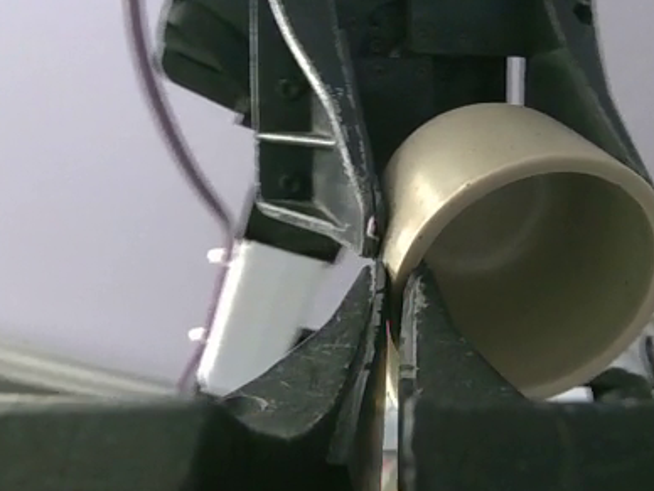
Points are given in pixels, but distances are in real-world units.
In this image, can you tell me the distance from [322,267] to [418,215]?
0.837ft

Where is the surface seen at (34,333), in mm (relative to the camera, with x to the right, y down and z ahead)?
(-341, 102, 844)

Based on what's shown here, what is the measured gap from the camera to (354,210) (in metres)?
0.158

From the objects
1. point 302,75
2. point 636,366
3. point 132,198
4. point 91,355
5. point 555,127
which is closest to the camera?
point 555,127

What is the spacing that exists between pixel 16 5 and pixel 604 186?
710 mm

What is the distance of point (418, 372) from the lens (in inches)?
3.41

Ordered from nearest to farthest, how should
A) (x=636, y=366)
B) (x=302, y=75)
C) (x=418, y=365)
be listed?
(x=418, y=365) < (x=302, y=75) < (x=636, y=366)

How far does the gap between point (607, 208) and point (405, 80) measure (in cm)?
9.1

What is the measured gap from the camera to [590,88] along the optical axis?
17.7 cm

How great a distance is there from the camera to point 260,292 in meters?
0.408

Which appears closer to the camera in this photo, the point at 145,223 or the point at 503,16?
the point at 503,16

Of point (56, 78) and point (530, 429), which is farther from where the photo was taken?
point (56, 78)

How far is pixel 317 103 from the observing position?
20.3cm

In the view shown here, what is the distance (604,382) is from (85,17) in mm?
623

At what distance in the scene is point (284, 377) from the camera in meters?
0.087

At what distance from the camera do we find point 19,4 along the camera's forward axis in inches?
27.76

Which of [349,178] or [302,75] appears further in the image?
[302,75]

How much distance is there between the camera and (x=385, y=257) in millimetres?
145

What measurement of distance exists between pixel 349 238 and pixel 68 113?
665 millimetres

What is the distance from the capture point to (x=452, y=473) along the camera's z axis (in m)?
0.032

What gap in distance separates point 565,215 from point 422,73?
0.251 ft

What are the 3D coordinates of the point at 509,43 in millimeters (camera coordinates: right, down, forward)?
(62, -69, 216)

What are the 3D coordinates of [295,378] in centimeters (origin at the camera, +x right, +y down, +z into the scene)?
(-0.4, 1.7, 8.6)
